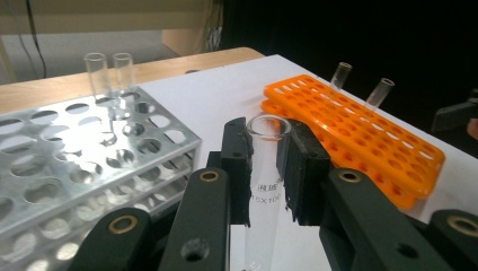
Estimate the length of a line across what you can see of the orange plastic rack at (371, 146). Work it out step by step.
Real size ≈ 24.2 cm
Edge pixels: (275, 83), (433, 188)
Size in the image = √((433 - 275)² + (188 - 83)²) = 190 px
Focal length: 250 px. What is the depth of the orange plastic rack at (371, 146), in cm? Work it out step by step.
Depth = focal length · real size / size in the image = 250 · 24.2 / 190 = 31.8 cm
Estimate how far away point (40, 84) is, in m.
0.371
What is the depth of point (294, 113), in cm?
34.3
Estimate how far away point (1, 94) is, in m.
0.336
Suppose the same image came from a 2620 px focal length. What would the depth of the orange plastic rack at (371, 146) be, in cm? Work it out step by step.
Depth = focal length · real size / size in the image = 2620 · 24.2 / 190 = 333.7 cm
